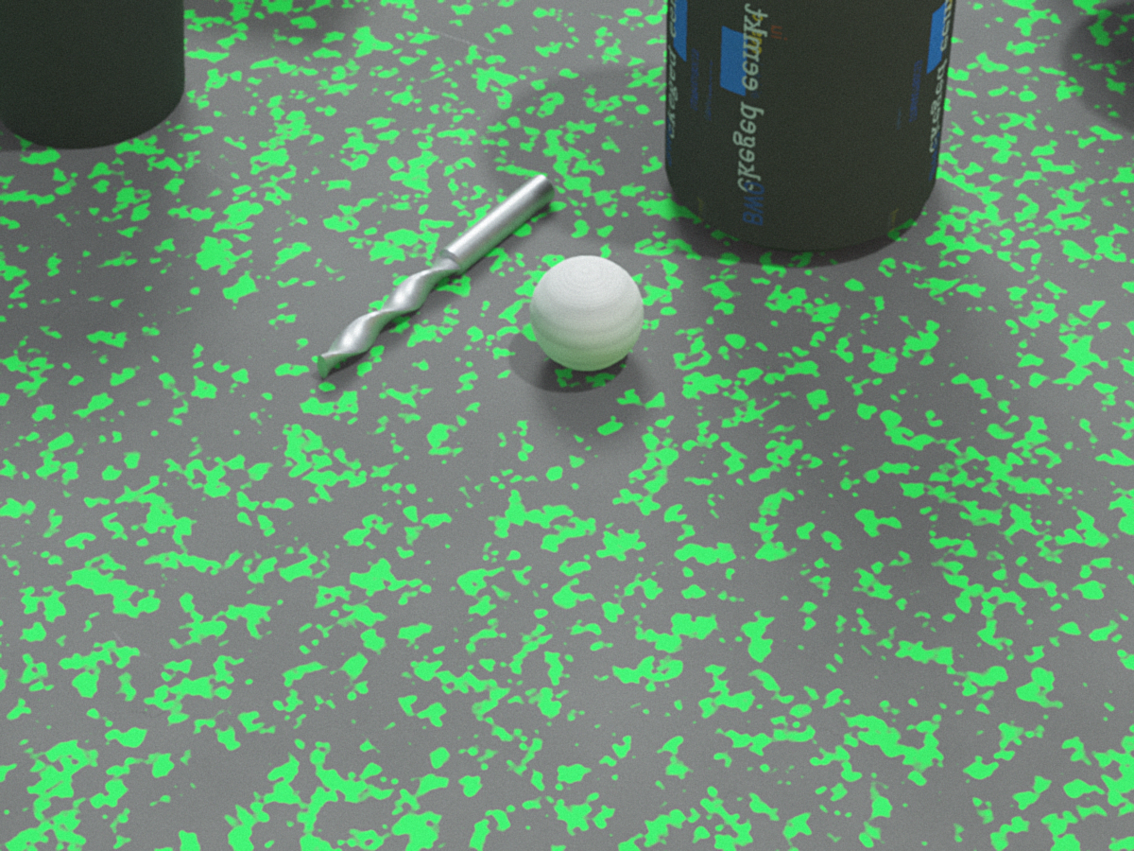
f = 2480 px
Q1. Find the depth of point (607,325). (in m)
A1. Estimated at 0.544 m.

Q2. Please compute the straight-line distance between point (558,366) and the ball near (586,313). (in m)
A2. Best guess: 0.023 m.

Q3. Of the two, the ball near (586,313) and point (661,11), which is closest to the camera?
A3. It looks like the ball near (586,313) is nearer.

